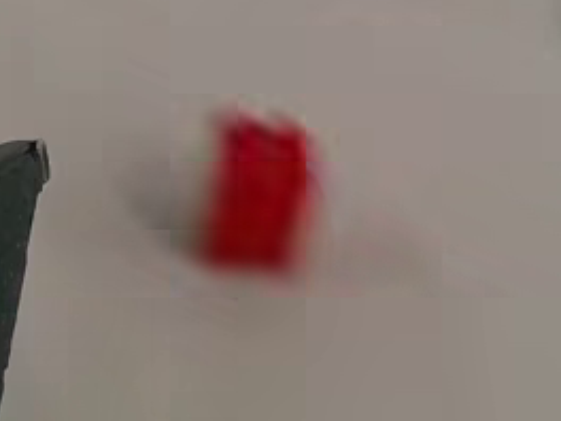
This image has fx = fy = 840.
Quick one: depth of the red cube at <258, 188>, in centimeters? 25.2 centimeters
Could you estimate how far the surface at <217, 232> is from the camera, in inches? 10.5 inches
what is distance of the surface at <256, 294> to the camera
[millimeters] 270 millimeters
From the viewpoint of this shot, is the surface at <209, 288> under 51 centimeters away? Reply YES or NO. YES
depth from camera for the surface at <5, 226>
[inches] 3.6 inches
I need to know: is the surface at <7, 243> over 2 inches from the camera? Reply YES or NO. YES
